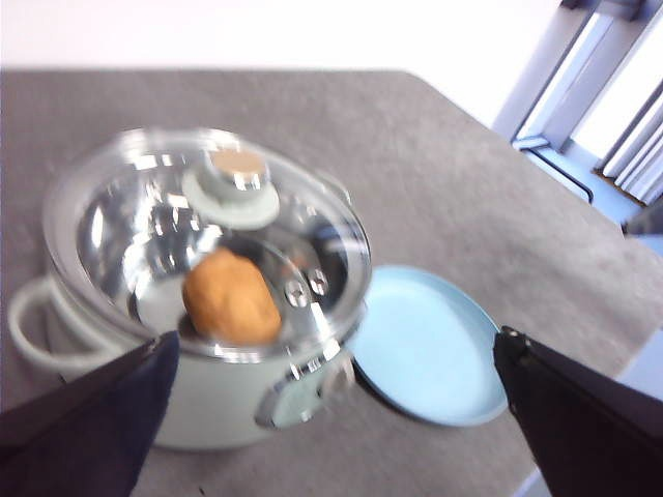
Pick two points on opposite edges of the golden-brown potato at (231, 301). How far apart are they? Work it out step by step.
Real size: about 6.6 cm
Edge pixels: (191, 321), (266, 284)
Size in the image = sqrt((266 - 191)^2 + (321 - 284)^2) = 84 px
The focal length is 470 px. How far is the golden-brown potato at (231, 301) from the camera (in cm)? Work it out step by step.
Depth = focal length * real size / size in the image = 470 * 6.6 / 84 = 36.9 cm
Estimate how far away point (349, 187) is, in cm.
71.5
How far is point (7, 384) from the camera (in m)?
0.36
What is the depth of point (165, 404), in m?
0.12
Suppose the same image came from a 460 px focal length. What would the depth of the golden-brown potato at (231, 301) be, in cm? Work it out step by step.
Depth = focal length * real size / size in the image = 460 * 6.6 / 84 = 36.1 cm
